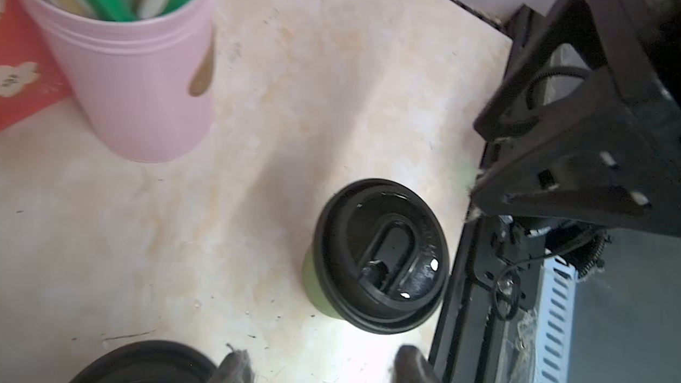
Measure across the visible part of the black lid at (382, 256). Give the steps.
Physical span ≈ 8.2 cm
Opposite edges: (313, 256), (448, 256)
Span in pixels = 448 − 313 = 135 px
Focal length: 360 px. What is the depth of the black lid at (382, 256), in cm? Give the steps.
Depth = focal length × physical span / span in pixels = 360 × 8.2 / 135 = 21.9 cm
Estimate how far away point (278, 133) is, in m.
0.362
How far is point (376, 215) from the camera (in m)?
0.221
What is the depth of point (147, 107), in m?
0.251
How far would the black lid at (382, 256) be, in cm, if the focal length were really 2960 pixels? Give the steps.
Depth = focal length × physical span / span in pixels = 2960 × 8.2 / 135 = 179.8 cm
